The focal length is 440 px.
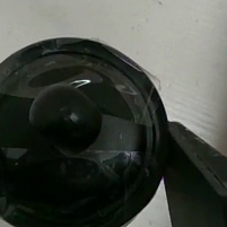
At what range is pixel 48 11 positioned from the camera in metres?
0.251

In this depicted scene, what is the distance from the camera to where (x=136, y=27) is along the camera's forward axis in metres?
0.255

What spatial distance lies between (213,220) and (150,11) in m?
0.184

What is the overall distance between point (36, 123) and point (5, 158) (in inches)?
0.75

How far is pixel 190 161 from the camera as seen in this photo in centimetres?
11.0

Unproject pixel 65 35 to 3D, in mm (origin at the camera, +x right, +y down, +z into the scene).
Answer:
(-28, -45, 250)

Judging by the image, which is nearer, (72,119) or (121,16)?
(72,119)

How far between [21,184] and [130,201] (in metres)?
0.031

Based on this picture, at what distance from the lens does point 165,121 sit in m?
0.137

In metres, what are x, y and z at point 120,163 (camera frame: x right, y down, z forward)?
(0.002, 0.014, 0.127)

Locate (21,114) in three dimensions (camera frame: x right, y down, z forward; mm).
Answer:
(-27, 0, 127)

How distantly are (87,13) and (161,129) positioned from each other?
0.137 metres

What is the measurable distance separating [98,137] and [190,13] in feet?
0.512

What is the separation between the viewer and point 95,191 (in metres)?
0.126

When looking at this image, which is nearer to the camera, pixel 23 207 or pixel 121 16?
pixel 23 207

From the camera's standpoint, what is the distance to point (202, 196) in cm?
10.0

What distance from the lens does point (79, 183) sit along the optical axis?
0.409 ft

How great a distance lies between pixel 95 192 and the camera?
12.6cm

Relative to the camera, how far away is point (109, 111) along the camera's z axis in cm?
13.0

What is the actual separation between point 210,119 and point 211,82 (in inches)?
0.82
